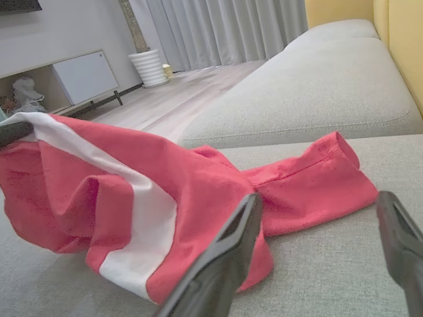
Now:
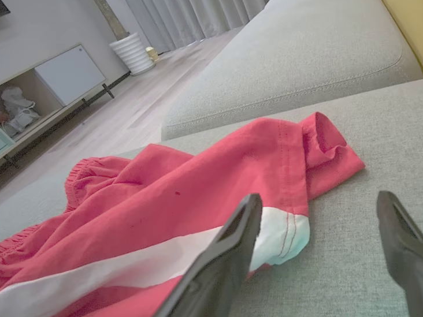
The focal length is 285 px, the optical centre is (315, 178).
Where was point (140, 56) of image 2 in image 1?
[156, 71]
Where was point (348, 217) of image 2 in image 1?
[363, 237]
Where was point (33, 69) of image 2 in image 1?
[51, 65]
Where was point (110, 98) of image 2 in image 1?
[119, 105]
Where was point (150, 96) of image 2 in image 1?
[159, 110]
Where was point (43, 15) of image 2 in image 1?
[71, 18]
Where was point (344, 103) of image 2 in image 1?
[359, 143]
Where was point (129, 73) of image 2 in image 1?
[141, 84]
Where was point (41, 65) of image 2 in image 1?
[59, 63]
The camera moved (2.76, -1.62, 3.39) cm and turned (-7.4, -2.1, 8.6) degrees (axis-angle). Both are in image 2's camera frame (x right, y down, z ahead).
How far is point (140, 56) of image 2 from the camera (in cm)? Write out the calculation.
Same point in image 1: (156, 71)
Lens distortion: small
With the camera's turn undone = (156, 71) rotated by (7.4, 2.1, -8.6) degrees = (144, 55)
Parallax in x = 144 − 140 = 4 px, too small to triangulate
Depth ≈ 304.6 cm
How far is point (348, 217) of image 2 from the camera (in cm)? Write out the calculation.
Same point in image 1: (363, 237)
Lens distortion: small
With the camera's turn undone = (363, 237) rotated by (7.4, 2.1, -8.6) degrees = (378, 191)
Parallax in x = 378 − 348 = 30 px
Pixels from centre = 378 − 315 = 63 px
Depth = (focal length × move right − pixels from centre × move ahead) / parallax = (285 × 2.76 − 63 × 3.39) / 30 = (786.6 − 213.57) / 30 = 573.03 / 30 = 19.1 cm
